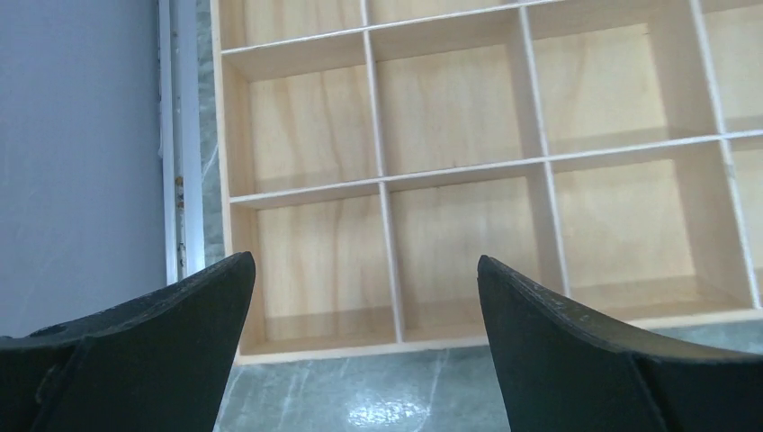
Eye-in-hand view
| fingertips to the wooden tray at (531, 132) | 18.7 cm |
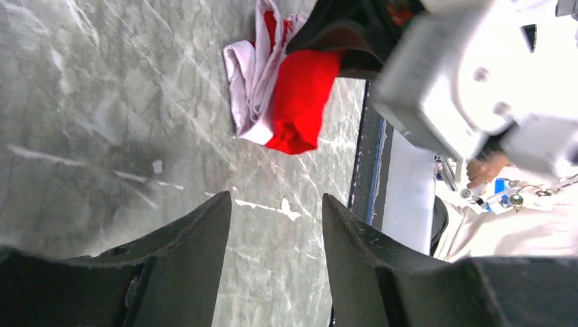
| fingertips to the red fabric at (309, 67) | 9.9 cm |
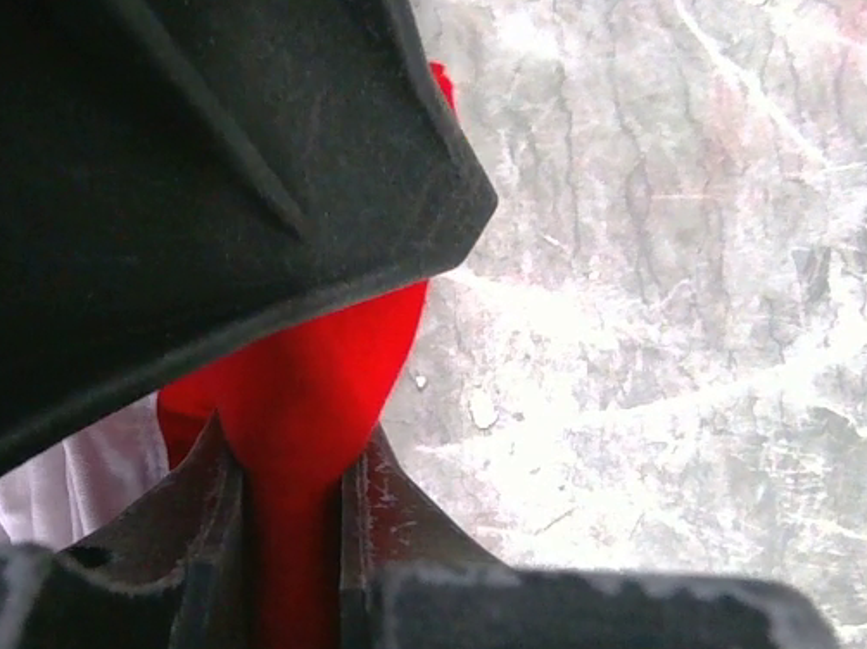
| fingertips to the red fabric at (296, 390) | 4.6 cm |
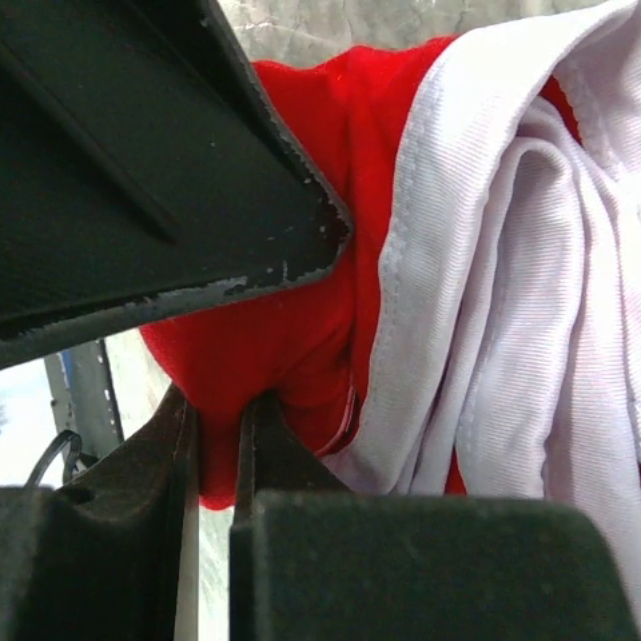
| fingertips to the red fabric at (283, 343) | 4.6 cm |
